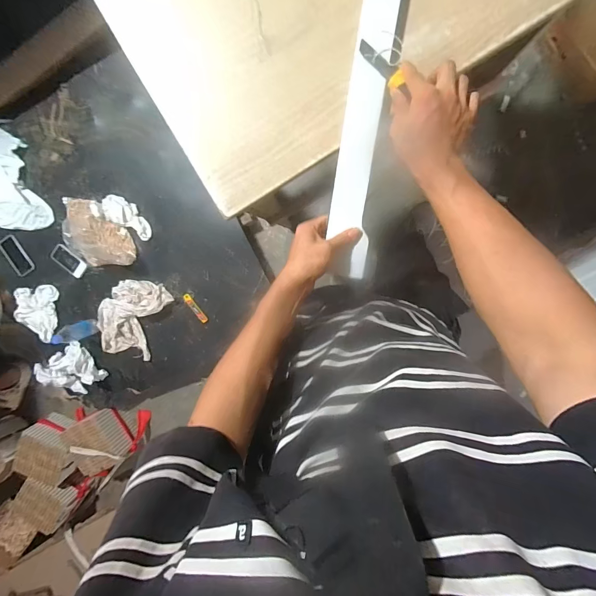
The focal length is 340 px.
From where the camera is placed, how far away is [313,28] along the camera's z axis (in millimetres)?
467

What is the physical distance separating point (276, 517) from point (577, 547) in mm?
157

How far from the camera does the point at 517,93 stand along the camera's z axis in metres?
1.234

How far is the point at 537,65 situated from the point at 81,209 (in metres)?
1.726

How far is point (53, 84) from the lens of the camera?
1.279 metres

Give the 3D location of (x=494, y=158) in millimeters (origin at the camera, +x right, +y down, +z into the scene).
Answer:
(721, -510, 1249)

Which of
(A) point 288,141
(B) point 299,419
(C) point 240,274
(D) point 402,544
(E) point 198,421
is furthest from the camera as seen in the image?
(C) point 240,274

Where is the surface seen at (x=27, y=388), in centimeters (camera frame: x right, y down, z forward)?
(-124.7, 41.6, 157.1)

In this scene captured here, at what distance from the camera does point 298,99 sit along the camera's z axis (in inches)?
19.21

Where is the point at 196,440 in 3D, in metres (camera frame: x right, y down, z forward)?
(-0.110, 0.155, 0.373)

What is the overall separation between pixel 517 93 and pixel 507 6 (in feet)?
3.330

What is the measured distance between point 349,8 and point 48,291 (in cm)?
146.2

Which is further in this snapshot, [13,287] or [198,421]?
[13,287]

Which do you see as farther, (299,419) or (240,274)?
(240,274)

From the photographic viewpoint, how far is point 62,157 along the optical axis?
132.8 centimetres

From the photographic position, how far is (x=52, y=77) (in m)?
1.270

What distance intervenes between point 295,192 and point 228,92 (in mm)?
823

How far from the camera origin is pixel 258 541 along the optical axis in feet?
0.639

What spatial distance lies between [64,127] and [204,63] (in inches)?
45.70

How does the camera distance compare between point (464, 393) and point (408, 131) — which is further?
point (408, 131)

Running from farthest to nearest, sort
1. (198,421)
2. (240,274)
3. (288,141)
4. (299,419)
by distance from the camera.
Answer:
(240,274)
(288,141)
(198,421)
(299,419)

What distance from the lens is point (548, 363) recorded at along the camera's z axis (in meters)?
0.286

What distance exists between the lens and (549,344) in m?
0.287
